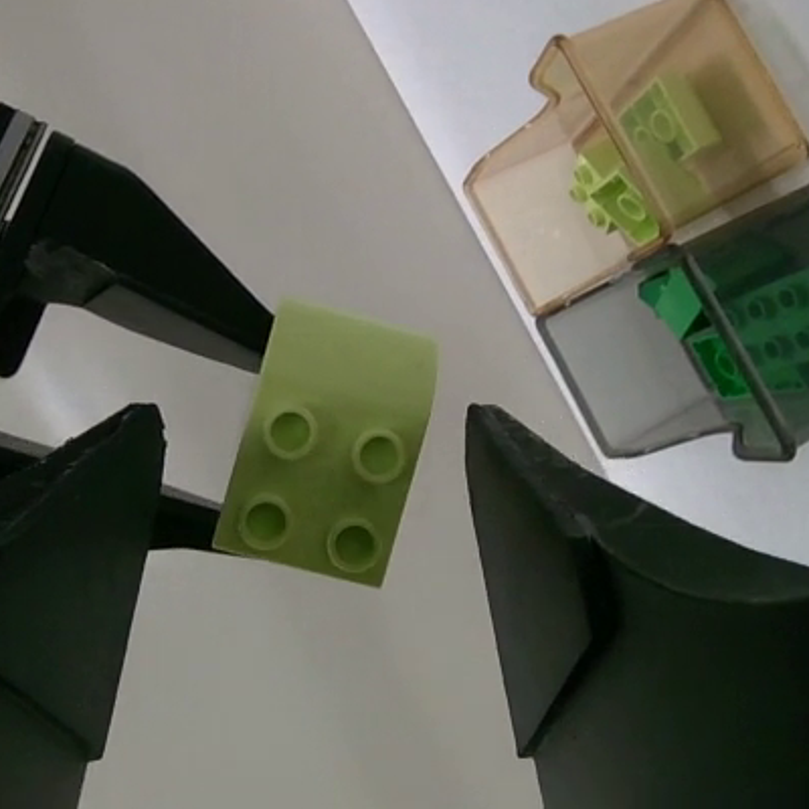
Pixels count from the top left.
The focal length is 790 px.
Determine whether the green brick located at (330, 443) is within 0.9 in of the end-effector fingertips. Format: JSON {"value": true}
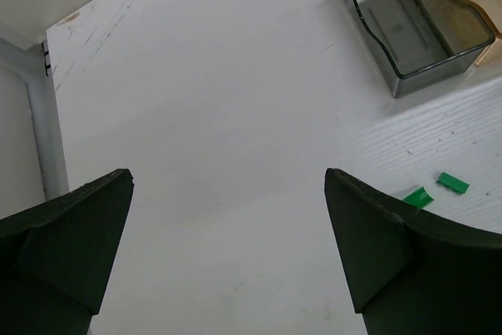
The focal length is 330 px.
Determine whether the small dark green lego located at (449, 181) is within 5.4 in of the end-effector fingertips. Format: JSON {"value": false}
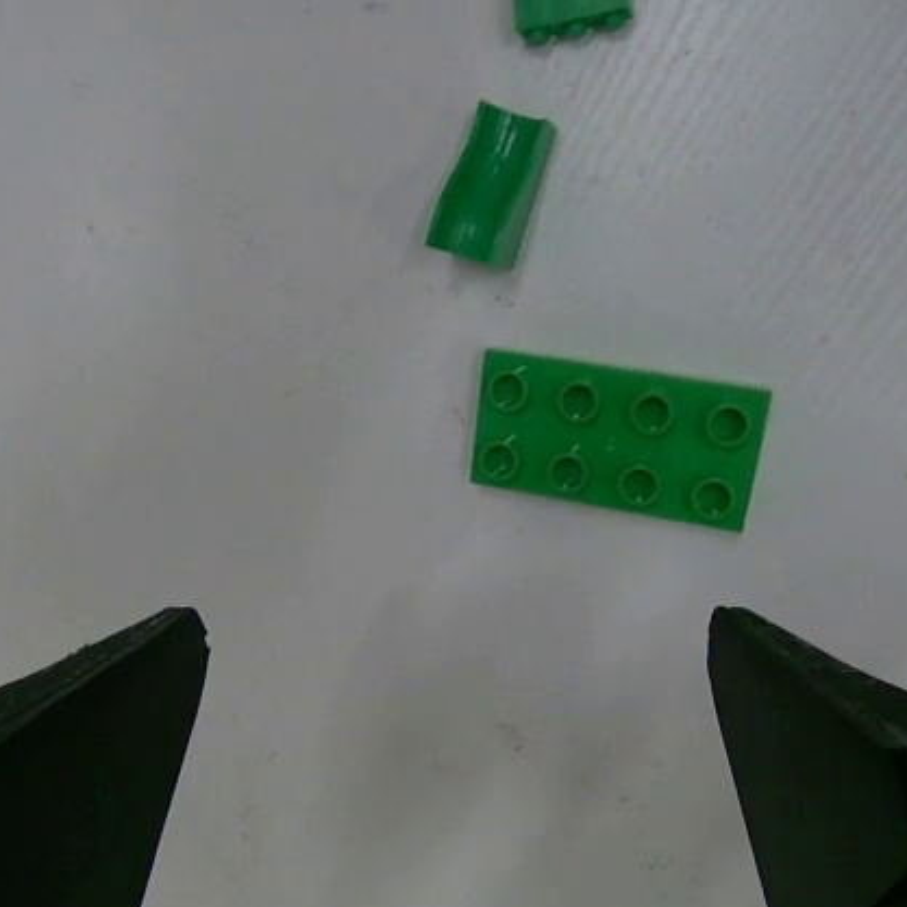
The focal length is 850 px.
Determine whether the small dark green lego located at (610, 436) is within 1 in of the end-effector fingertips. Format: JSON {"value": false}
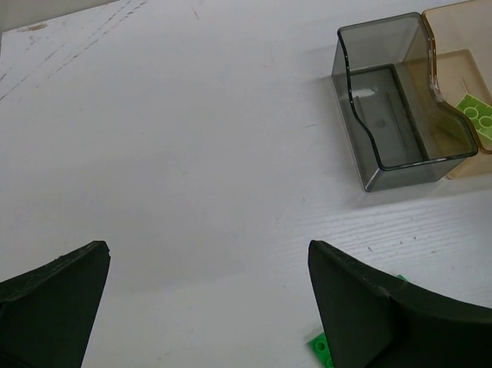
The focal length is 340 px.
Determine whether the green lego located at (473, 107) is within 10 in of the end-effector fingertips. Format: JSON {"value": false}
